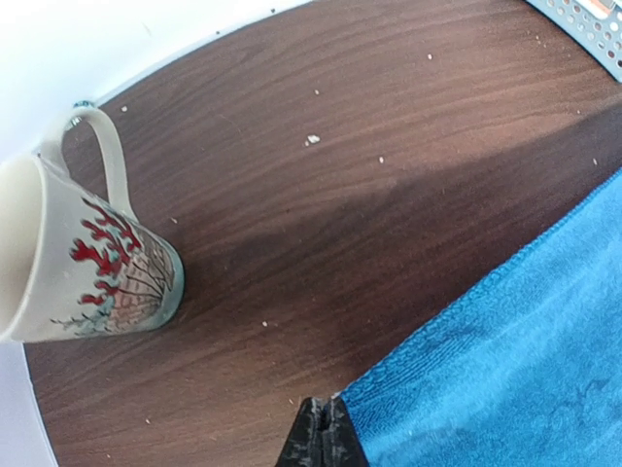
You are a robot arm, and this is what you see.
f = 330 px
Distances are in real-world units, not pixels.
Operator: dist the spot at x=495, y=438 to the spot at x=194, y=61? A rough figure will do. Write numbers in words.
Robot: four hundred nineteen millimetres
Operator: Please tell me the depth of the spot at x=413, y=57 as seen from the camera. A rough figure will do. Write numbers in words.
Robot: two hundred fifty-six millimetres
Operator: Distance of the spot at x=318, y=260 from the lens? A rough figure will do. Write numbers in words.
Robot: two hundred twenty-three millimetres
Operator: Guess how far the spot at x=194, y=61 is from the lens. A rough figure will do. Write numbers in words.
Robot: two hundred eighty-seven millimetres
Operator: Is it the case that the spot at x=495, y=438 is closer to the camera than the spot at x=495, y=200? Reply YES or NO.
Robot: YES
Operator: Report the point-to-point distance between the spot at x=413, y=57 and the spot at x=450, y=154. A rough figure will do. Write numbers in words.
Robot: one hundred four millimetres
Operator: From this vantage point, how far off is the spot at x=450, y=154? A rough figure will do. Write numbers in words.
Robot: two hundred thirty millimetres
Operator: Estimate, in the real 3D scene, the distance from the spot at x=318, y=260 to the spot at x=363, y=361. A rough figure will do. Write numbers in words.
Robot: seventy-five millimetres
